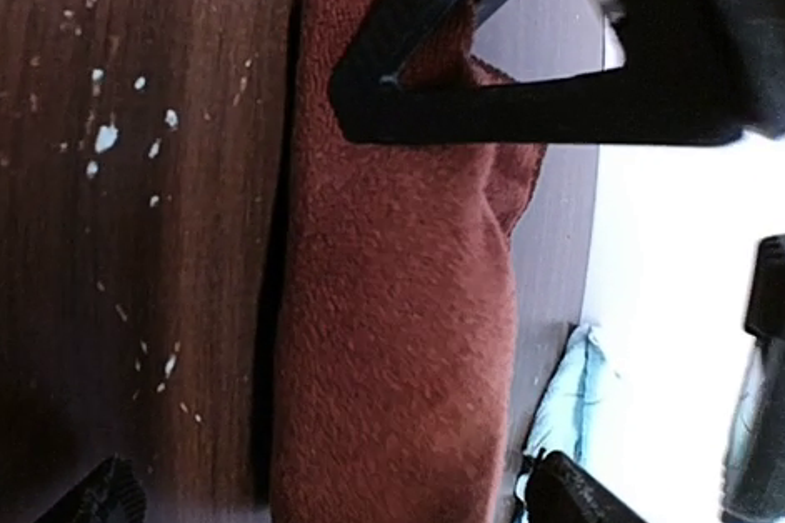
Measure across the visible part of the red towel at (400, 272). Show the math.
Real span ≈ 4.8 cm
Edges: (287, 263), (511, 281)
Apparent span = √((511 - 287)² + (281 - 263)²) = 225 px
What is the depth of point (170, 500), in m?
0.11
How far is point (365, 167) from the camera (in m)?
0.11
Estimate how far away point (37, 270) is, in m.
0.09
